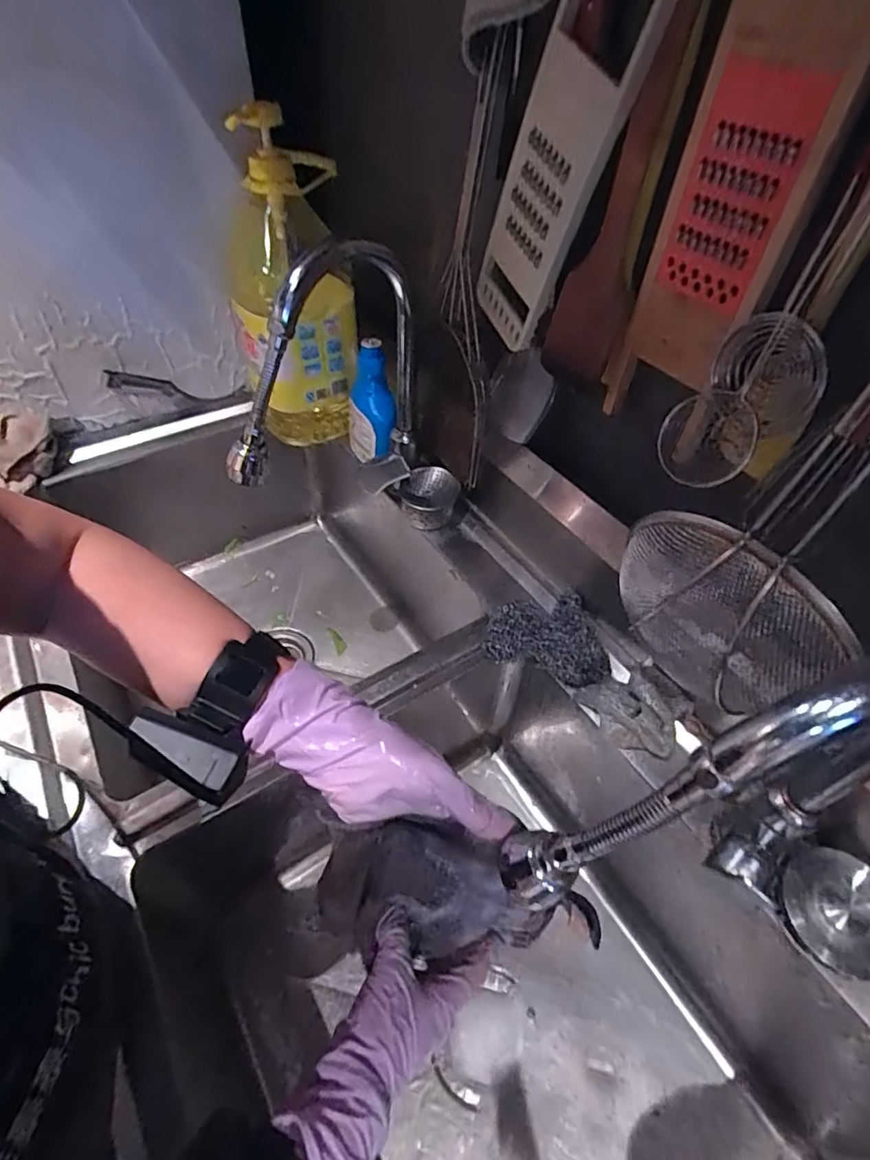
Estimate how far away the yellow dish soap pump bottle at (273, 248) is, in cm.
70.5
